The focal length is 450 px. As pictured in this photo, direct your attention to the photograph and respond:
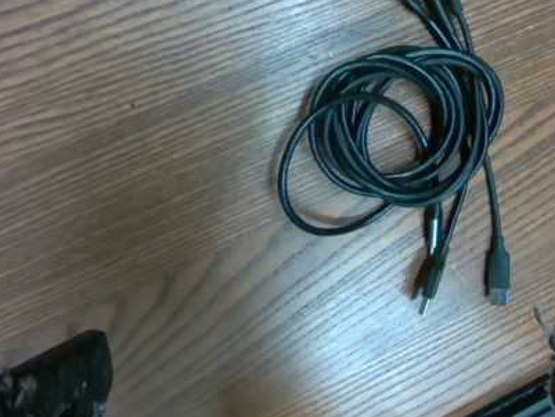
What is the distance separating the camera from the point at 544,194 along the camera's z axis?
29.0cm

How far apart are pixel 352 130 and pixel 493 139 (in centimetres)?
9.8

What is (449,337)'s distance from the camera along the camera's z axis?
0.313 m

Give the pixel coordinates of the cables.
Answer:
[483, 87]

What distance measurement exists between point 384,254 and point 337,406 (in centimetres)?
11.7

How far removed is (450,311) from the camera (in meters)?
0.308

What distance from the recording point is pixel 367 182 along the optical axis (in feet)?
0.815

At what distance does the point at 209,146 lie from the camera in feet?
0.870

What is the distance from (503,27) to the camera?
25.9 cm

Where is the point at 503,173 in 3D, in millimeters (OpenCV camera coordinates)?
(151, -23, 284)

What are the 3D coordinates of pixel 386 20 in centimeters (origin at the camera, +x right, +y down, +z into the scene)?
(6.4, -11.0, 25.3)

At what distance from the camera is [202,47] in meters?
0.251

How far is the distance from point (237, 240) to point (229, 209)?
0.78 inches

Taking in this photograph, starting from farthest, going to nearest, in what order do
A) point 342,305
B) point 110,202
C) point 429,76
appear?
point 342,305, point 110,202, point 429,76

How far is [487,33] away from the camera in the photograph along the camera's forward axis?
10.20 inches

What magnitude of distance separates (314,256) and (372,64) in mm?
123

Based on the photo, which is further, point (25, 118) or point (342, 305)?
point (342, 305)

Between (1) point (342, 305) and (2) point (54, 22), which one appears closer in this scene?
(2) point (54, 22)
